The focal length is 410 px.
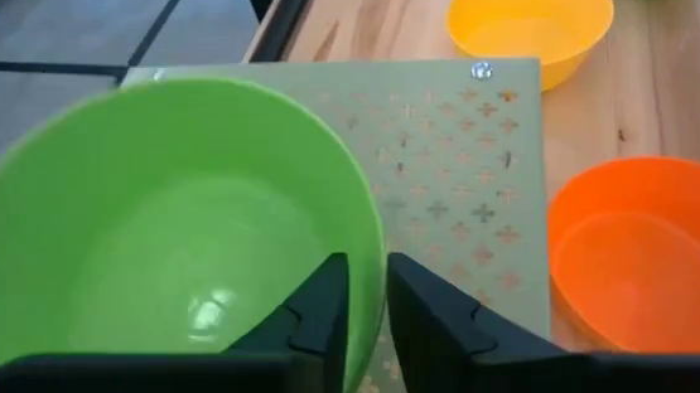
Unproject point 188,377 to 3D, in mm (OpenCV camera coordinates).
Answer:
(-14, 16, 35)

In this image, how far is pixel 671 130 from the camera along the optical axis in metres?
0.300

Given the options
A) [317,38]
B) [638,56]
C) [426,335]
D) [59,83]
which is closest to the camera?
[426,335]

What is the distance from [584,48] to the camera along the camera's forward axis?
0.296 metres

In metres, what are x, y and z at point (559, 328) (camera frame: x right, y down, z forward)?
(0.126, 0.079, 0.248)

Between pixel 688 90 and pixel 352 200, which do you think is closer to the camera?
pixel 352 200

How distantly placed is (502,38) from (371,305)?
34.0 cm

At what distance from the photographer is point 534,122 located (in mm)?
163

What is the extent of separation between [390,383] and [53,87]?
8.123 feet

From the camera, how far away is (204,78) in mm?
125

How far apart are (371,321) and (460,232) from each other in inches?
2.38

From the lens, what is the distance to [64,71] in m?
2.054

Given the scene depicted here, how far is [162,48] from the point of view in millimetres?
1986

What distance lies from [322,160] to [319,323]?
6.2cm

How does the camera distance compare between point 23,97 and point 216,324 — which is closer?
point 216,324

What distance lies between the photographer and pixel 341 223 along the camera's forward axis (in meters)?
0.122

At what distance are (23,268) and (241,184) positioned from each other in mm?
72

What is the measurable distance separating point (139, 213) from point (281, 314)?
3.84 inches

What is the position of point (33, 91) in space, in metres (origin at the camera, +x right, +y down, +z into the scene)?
(-1.625, -0.541, 2.011)

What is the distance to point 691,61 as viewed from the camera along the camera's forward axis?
32.7cm

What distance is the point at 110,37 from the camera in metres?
2.139

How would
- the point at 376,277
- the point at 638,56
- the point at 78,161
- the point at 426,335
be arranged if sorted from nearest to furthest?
the point at 426,335, the point at 376,277, the point at 78,161, the point at 638,56

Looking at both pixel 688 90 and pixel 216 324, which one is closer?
pixel 216 324
